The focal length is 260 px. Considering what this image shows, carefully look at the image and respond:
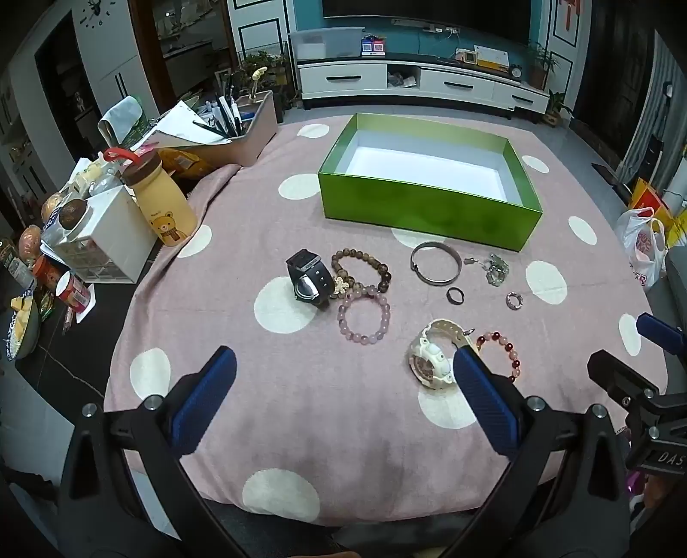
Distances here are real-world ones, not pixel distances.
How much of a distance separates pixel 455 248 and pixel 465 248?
0.01 metres

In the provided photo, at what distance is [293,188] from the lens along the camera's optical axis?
1.290 feet

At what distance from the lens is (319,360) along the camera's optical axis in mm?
241

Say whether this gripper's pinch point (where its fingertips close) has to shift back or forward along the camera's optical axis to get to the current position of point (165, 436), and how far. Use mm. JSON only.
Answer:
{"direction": "back", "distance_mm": 78}

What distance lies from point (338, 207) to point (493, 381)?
28.4cm

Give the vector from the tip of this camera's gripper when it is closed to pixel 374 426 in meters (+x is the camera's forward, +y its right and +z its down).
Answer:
(0.071, 0.027, 0.100)

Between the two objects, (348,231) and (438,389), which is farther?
(348,231)

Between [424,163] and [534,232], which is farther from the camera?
[424,163]

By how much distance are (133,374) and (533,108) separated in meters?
2.65

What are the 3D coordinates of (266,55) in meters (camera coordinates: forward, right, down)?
(1.355, -0.549, -1.550)

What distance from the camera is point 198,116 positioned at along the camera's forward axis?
39.8 cm

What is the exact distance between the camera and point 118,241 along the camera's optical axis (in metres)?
0.27

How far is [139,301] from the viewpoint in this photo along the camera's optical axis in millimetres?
265

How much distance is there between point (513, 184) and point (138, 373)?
1.882 ft

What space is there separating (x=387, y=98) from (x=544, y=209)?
5.575ft

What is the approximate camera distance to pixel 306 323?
0.26 m

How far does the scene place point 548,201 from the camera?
1.177ft

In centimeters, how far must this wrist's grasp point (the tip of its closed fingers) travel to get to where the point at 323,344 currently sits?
12.6

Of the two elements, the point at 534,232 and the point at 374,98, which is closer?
the point at 534,232

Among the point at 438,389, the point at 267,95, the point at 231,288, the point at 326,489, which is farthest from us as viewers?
the point at 267,95

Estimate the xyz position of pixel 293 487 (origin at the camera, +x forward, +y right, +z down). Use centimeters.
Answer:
(16.9, -4.4, 18.8)

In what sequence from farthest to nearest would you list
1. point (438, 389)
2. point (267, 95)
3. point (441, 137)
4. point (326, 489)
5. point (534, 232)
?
point (267, 95), point (441, 137), point (534, 232), point (438, 389), point (326, 489)

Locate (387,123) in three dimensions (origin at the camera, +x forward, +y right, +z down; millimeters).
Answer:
(398, 76, -255)

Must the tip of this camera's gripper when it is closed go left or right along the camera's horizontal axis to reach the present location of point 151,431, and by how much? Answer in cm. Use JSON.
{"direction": "left", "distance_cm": 5.4}

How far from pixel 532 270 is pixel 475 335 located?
13.5 cm

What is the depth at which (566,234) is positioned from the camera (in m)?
0.31

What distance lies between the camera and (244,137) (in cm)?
39.7
